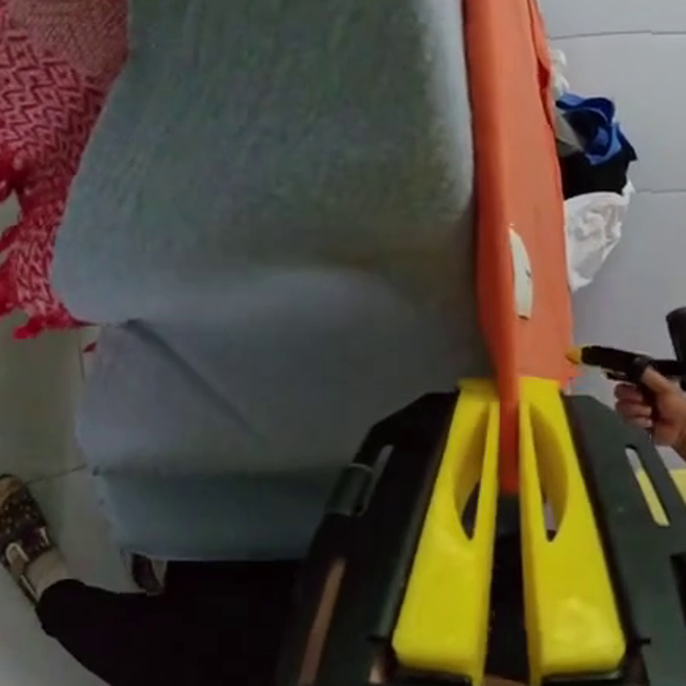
The z-distance from the camera to point x=432, y=202 is 13.6 cm.
Depth-wise, of point x=653, y=226 and point x=409, y=543, the nearer is point x=409, y=543.
From the viewpoint of this photo, point x=625, y=131 is 111.8 cm away.
Point x=653, y=226 and point x=625, y=131 are 32.5 cm apart.
Seen from the camera, point x=379, y=347 lies at a depth of 20.2 cm.
The estimated depth of point x=369, y=286 from the camera is 17.7 cm.
Point x=607, y=319 lies at roughly 118.4 cm from the camera.
